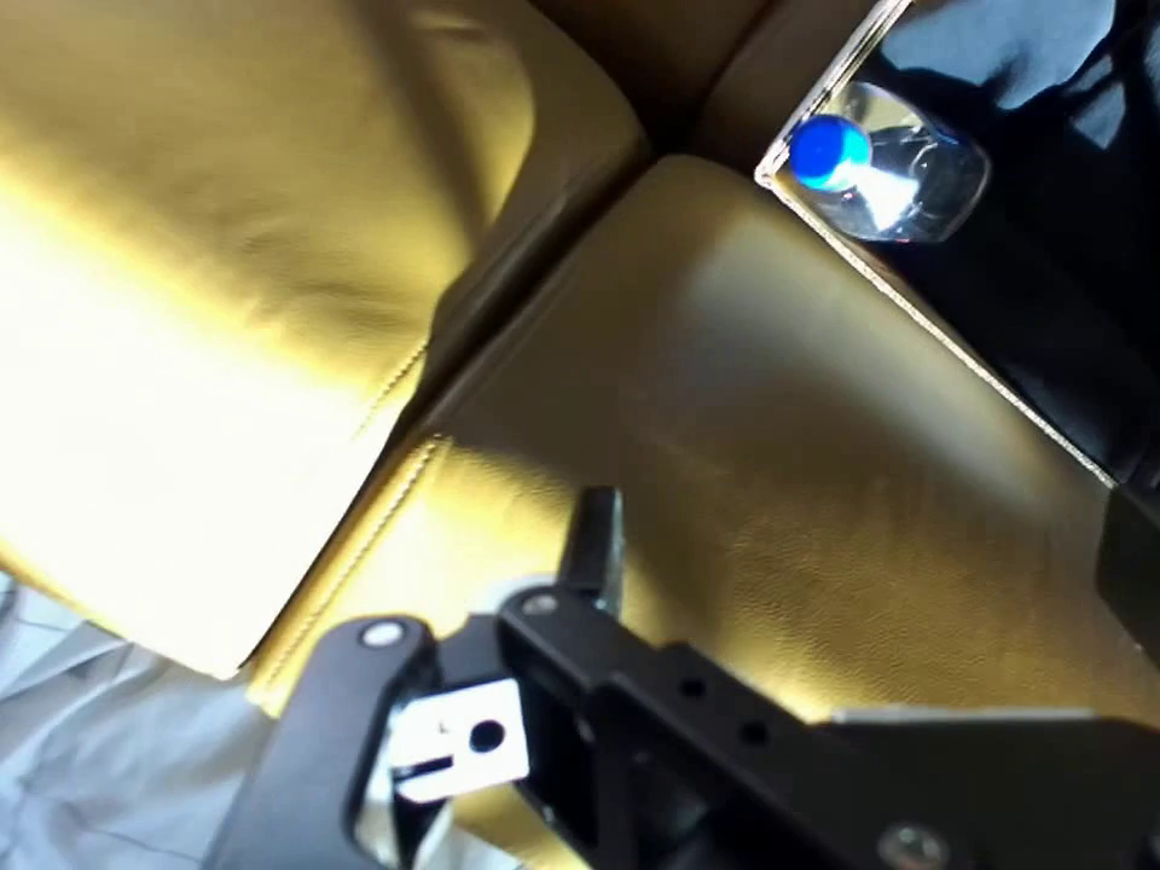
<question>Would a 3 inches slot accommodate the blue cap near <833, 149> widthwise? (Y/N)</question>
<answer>Y</answer>
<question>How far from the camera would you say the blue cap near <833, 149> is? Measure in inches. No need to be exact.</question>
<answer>15 inches</answer>
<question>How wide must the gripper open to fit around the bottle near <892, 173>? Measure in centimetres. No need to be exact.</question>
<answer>7 centimetres</answer>
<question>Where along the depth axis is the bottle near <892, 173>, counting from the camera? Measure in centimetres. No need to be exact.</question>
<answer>42 centimetres</answer>
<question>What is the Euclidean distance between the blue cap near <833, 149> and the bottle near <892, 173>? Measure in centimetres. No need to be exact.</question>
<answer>5 centimetres</answer>
